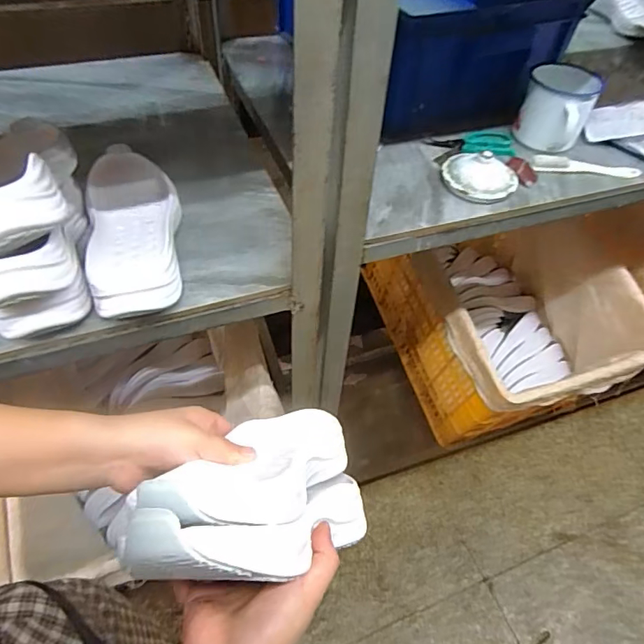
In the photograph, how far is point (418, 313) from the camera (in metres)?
1.342

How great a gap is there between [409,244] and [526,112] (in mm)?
311

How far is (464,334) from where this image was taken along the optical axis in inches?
42.79

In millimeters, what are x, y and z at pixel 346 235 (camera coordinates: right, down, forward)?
(29, -104, 595)

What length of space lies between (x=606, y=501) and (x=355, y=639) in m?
0.817

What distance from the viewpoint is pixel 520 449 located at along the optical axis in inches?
58.83

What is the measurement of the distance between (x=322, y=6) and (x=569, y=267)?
59.18 inches

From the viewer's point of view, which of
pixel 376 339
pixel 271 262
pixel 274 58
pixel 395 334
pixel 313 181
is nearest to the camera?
pixel 313 181

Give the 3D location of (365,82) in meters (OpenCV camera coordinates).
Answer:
(0.039, -0.216, 0.446)

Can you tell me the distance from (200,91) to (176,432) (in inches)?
27.23

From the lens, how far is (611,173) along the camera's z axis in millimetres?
745

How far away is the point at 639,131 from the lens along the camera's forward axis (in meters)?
0.780

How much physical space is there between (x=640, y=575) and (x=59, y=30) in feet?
7.300

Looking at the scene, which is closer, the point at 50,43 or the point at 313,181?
the point at 313,181

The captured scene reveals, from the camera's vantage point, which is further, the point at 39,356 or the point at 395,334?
the point at 395,334

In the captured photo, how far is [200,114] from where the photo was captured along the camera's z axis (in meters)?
0.810

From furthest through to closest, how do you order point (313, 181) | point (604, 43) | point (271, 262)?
point (604, 43) → point (271, 262) → point (313, 181)

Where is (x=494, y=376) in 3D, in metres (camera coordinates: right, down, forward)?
(0.365, 0.115, 1.049)

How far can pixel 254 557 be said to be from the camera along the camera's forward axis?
0.268m

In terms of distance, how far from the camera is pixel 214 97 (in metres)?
0.848

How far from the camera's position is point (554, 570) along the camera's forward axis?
1293 mm

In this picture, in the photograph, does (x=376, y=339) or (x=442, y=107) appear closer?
(x=442, y=107)

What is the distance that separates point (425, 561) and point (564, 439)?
597 mm
